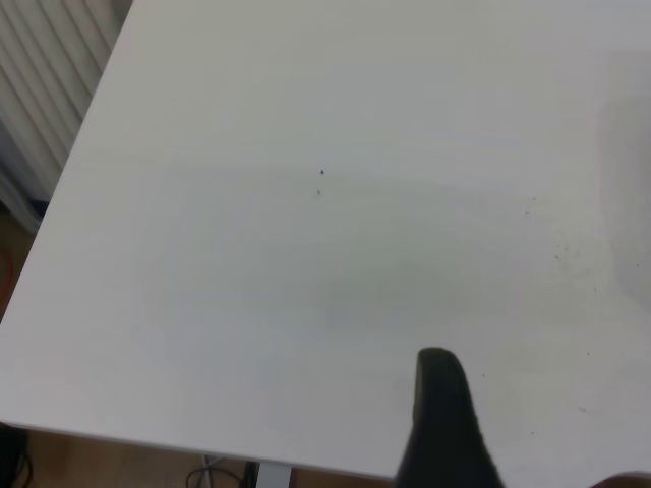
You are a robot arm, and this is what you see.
**Given the surface at (68, 54) and the surface at (428, 225), return the one closer to the camera. Use a full sentence.**
Looking at the surface at (68, 54) and the surface at (428, 225), what sits nearer the lens is the surface at (428, 225).

**Give an estimate of the distance between the surface at (68, 54) and the surface at (550, 127). I need it in centimeters. Use a full sentence.**
Going straight from the surface at (68, 54) to the surface at (550, 127) covers 69.3cm.

**The surface at (605, 168) — depth in centimeters? Use a full sentence.**
The scene depth at the surface at (605, 168) is 49.9cm.

